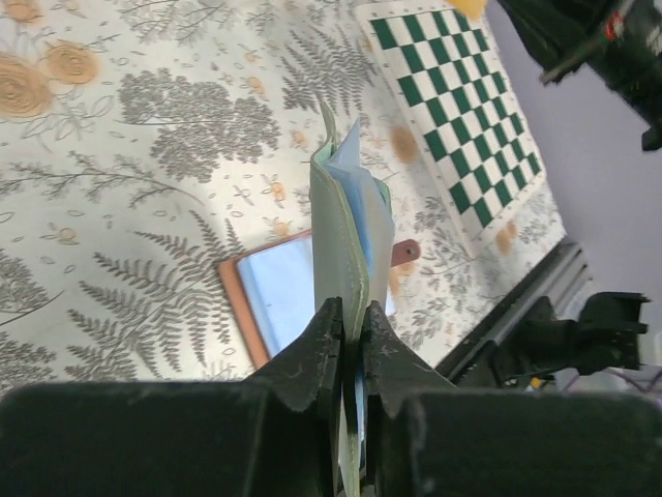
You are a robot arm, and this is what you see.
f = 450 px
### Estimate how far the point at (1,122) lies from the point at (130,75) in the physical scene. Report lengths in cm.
about 9.0 centimeters

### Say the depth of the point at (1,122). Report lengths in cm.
about 26.9 centimeters

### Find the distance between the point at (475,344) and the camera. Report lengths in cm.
about 52.5 centimeters

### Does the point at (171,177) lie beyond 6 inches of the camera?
yes

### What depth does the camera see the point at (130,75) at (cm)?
about 32.5 centimeters

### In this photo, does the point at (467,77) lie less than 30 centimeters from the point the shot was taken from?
no

